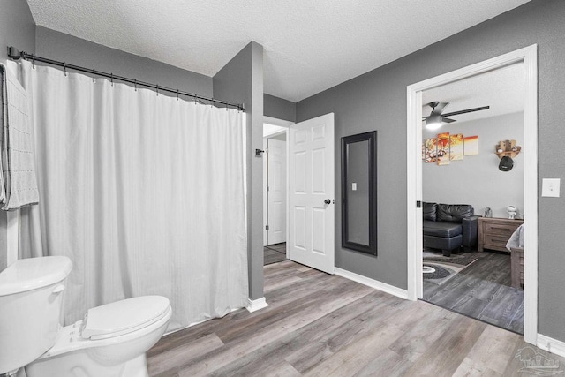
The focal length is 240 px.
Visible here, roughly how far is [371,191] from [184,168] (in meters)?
2.05

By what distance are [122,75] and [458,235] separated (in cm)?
523

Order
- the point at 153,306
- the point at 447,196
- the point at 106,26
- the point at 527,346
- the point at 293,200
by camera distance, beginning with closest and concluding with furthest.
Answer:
the point at 153,306 < the point at 527,346 < the point at 106,26 < the point at 293,200 < the point at 447,196

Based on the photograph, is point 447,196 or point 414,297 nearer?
point 414,297

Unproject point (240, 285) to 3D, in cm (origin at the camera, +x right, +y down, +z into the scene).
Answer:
(-40, 92, 232)

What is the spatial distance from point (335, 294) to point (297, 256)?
1151mm

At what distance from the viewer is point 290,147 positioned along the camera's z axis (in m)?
3.84

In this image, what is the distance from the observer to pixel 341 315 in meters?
2.19

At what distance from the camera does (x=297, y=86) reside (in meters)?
3.32

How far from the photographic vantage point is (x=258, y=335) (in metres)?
1.89

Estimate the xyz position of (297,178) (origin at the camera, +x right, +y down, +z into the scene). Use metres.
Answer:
(0.22, -0.15, 3.73)

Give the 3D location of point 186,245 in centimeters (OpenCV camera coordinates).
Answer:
(-80, 47, 204)

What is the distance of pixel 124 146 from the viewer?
70.2 inches

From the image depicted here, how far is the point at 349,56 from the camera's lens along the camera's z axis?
2.59 metres

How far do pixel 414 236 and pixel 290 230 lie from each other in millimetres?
1870

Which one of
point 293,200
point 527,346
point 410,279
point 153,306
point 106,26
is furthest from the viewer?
point 293,200

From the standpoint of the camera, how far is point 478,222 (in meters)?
4.39

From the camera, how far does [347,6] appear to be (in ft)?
6.14

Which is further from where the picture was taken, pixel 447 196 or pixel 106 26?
pixel 447 196

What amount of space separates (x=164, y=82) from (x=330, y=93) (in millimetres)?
2079

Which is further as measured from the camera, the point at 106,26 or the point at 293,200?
the point at 293,200

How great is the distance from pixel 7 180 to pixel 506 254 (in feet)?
19.3

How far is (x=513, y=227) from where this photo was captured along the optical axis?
13.2 ft
